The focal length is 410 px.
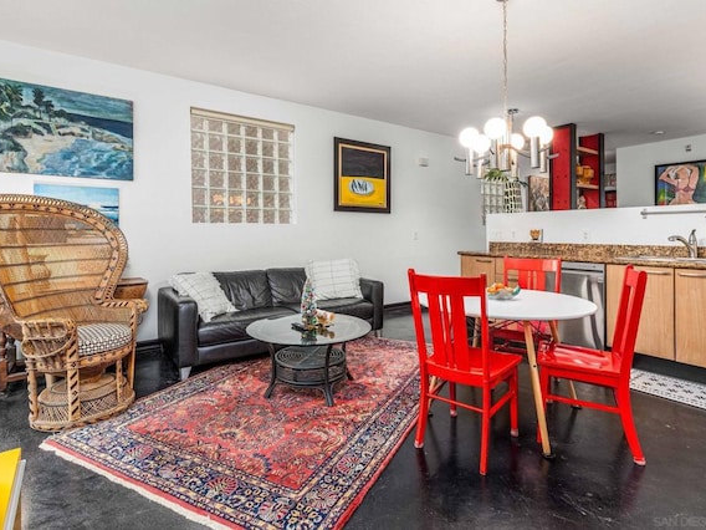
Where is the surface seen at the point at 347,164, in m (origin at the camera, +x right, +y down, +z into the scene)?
(-0.07, -1.27, 5.25)

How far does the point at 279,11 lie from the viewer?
2753 mm

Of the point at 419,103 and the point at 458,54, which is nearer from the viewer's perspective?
the point at 458,54

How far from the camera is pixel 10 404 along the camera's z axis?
273 centimetres

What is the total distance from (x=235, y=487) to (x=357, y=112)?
14.7 ft

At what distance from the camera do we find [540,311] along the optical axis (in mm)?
2120

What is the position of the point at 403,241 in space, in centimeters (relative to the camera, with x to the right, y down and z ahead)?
(73, -33, 597)

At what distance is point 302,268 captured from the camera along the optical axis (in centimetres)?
468

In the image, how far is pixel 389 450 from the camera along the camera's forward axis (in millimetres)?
2121

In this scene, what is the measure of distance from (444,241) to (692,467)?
4776mm

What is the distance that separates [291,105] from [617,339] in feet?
13.1

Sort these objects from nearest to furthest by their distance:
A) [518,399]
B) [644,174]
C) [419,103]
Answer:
[518,399] → [419,103] → [644,174]

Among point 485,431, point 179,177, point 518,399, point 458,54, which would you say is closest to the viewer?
point 485,431

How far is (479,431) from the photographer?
7.76ft

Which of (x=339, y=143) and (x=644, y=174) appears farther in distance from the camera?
(x=644, y=174)

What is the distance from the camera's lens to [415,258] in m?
6.15

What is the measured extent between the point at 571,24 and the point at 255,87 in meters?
2.89

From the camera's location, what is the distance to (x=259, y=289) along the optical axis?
4179 mm

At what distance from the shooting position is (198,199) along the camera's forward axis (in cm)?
422

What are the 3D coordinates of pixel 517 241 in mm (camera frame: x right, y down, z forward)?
(2068, -289, 5207)

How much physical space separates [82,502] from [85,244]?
2.03 m

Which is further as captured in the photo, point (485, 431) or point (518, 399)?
point (518, 399)

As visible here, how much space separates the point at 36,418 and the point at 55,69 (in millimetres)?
2796
